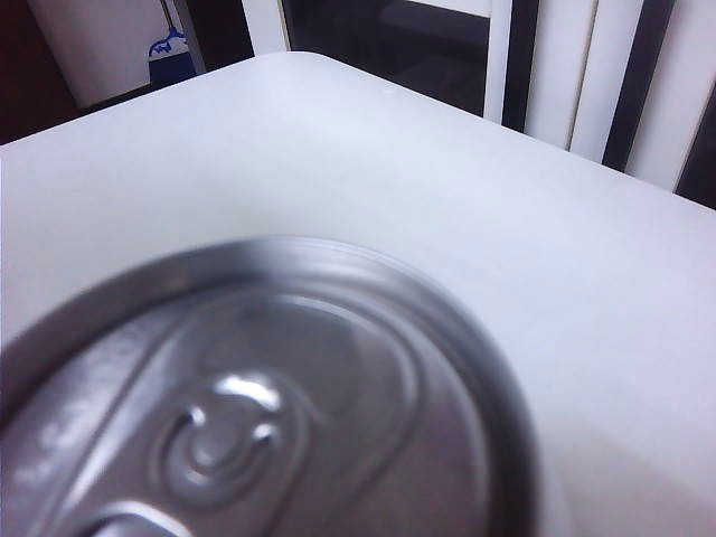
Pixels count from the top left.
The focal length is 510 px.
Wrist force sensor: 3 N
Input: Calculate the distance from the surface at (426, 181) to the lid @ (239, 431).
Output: The distance is about 16.3cm.
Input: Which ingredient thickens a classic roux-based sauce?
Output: Flour
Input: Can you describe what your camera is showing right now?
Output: A blurry, silvery metal can top fills much of the foreground, over a smooth white surface with a rounded corner. Beyond the surface are some white and dark vertical bars or panels, and a small blue and white item is visible in the background at the upper left.
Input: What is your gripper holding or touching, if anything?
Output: I can't tell; no gripper is visible.
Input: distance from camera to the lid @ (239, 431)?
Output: It's roughly 18.2cm from the lens.
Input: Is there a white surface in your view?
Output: Yes, there is.
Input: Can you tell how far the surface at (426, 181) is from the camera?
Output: About 27.9cm.
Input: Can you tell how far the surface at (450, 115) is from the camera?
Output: I'd say 33.2cm.
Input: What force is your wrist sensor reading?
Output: 3 N
